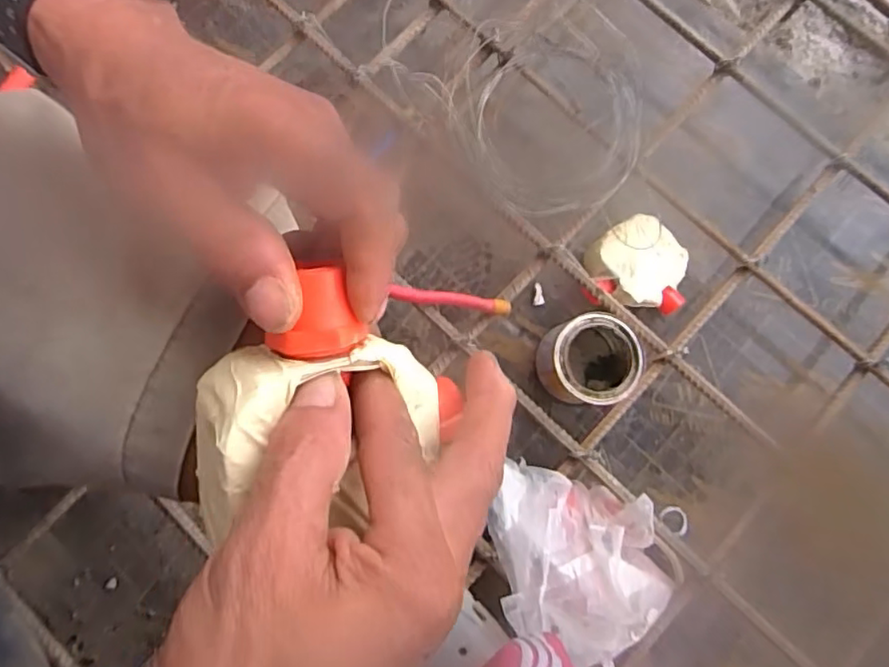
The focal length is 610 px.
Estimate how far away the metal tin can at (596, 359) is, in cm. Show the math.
Edge pixels: (534, 358), (645, 358)
True size ~ 10.8 cm
Size in pixels = 645 - 534 = 111 px
Depth = focal length * true size / size in pixels = 610 * 10.8 / 111 = 59.4 cm
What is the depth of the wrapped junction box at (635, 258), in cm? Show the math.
Edge pixels: (608, 228), (678, 309)
True size ~ 11.2 cm
Size in pixels = sqrt((678 - 608)**2 + (309 - 228)**2) = 107 px
Depth = focal length * true size / size in pixels = 610 * 11.2 / 107 = 63.9 cm
